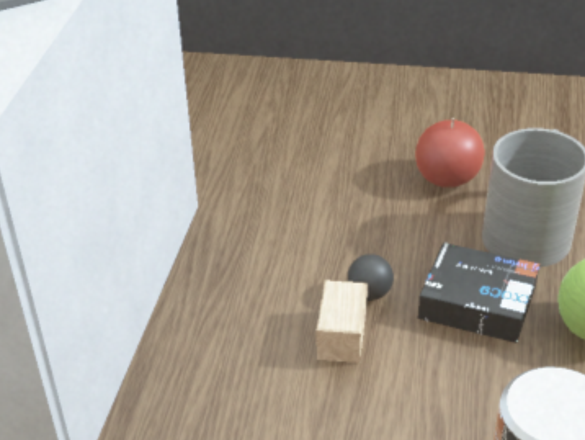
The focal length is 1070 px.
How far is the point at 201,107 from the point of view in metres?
1.158

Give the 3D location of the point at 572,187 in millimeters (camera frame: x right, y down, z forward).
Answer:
(233, -27, 900)

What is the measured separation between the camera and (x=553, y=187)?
89.1cm

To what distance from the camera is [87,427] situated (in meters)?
0.781

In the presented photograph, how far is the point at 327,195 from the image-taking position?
3.393ft

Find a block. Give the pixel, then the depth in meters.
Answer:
(342, 321), 0.848 meters

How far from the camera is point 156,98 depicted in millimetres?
864

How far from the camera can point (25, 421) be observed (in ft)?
2.391

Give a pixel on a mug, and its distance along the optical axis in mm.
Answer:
[535,206], 905 mm

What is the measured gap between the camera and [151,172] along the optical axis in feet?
2.858

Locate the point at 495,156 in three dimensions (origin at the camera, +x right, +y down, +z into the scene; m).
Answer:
(0.173, -0.054, 0.921)

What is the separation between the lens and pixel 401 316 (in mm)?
903
